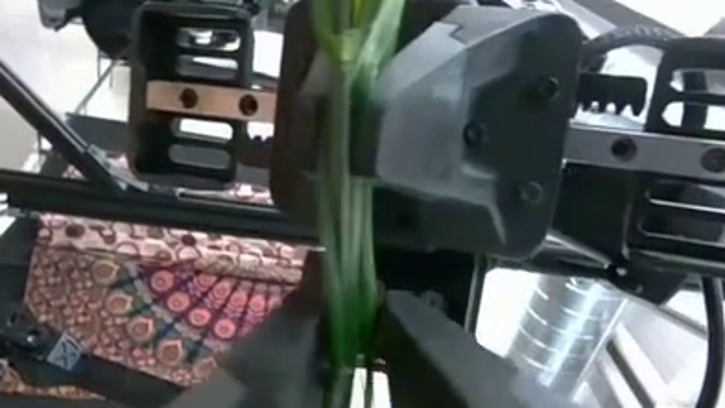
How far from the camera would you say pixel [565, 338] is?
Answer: about 3.02 m
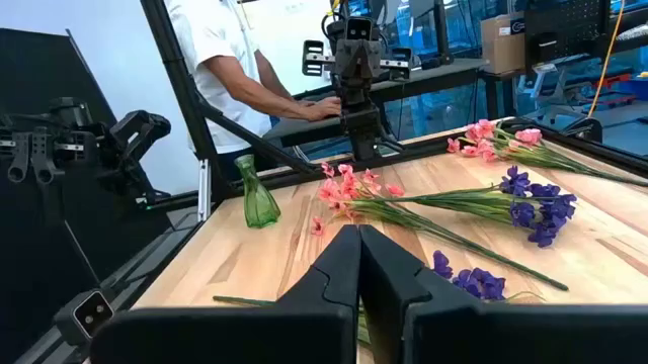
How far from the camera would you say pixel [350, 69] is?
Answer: about 0.53 m
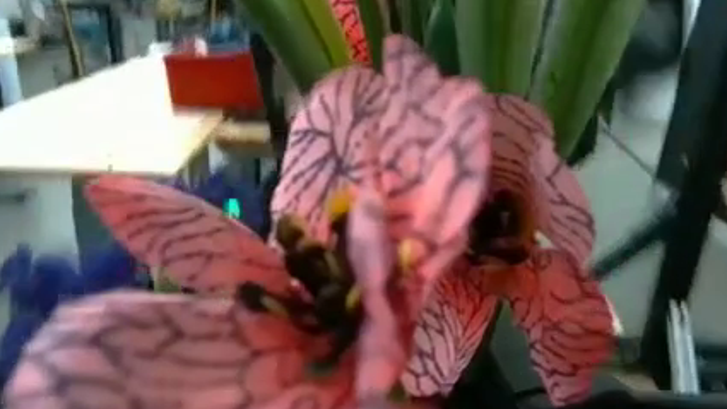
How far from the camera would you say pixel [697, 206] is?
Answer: about 0.64 m
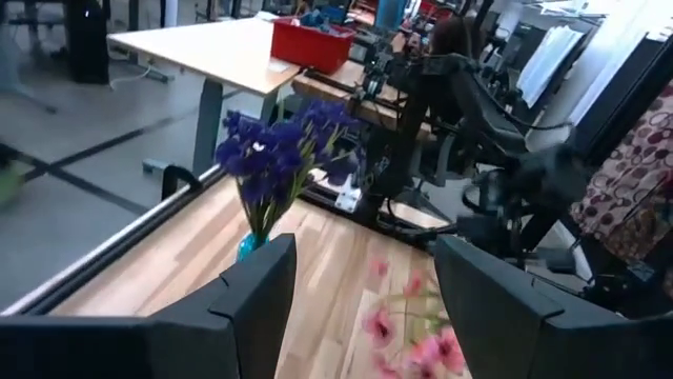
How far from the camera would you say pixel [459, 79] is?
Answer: about 0.60 m
